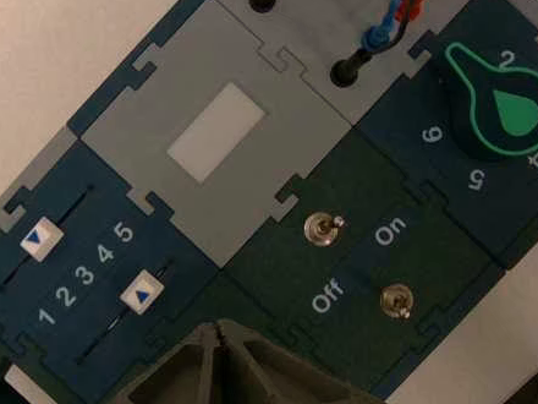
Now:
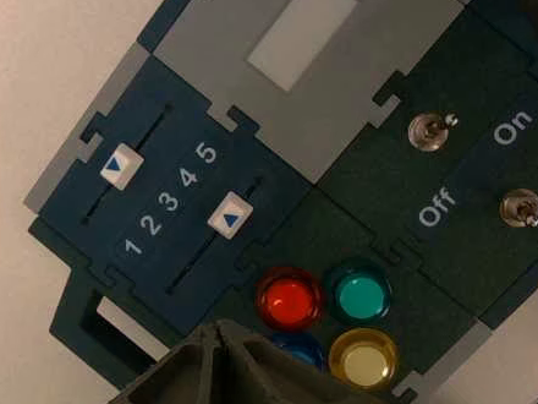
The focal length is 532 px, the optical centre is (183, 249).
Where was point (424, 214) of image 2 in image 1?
[317, 301]
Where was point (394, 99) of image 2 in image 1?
[293, 198]
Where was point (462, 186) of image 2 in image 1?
[349, 278]
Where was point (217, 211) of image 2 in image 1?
[129, 287]
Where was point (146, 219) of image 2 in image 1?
[61, 291]
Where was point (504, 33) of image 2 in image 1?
[383, 152]
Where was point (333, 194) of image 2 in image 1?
[237, 278]
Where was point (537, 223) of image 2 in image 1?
[409, 315]
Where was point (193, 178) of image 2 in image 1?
[110, 254]
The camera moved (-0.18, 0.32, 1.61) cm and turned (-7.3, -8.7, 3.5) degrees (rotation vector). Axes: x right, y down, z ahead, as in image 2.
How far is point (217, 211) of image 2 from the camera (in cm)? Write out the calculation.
Same point in image 1: (129, 287)
Lens distortion: small
With the camera's turn undone = (129, 287) rotated by (7.3, 8.7, -3.5) degrees = (210, 220)
Parallax in y = 220 - 211 = 9 px, too small to triangulate
Depth by eye ~ 25.7 cm
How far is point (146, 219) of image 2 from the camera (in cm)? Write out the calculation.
Same point in image 1: (61, 291)
Lens distortion: small
With the camera's turn undone = (61, 291) rotated by (7.3, 8.7, -3.5) degrees = (145, 228)
Parallax in y = 228 - 219 = 9 px, too small to triangulate
Depth by eye ~ 26.7 cm
